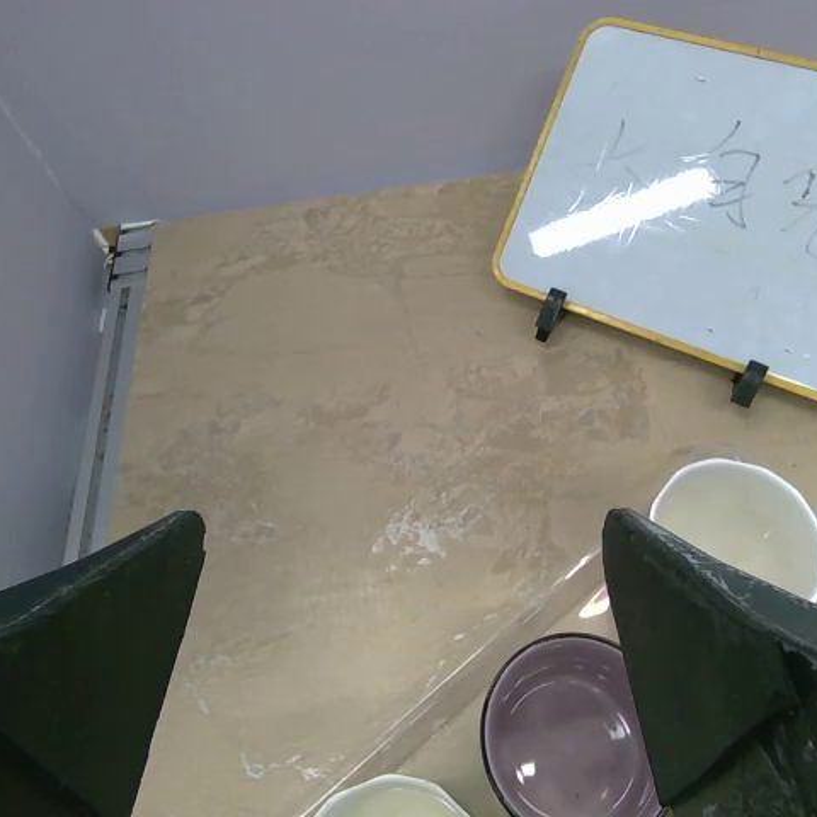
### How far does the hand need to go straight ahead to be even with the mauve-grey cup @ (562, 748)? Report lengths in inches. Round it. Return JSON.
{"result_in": 1}

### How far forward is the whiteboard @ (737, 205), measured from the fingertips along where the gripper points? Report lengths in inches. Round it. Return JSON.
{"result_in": 13}

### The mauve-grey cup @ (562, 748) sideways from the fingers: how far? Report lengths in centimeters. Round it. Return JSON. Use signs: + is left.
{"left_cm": -7}

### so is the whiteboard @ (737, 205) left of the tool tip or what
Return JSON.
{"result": false}

